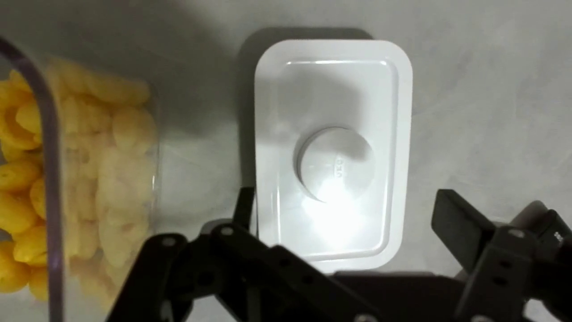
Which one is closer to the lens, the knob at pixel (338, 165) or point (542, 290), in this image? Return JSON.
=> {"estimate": "point (542, 290)"}
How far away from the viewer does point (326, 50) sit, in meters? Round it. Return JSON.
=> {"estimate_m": 0.22}
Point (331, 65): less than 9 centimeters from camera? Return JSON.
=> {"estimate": false}
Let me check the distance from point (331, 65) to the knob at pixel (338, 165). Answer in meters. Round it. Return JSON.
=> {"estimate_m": 0.07}
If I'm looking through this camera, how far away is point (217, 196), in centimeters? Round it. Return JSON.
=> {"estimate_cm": 25}
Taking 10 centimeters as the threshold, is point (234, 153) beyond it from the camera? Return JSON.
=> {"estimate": true}
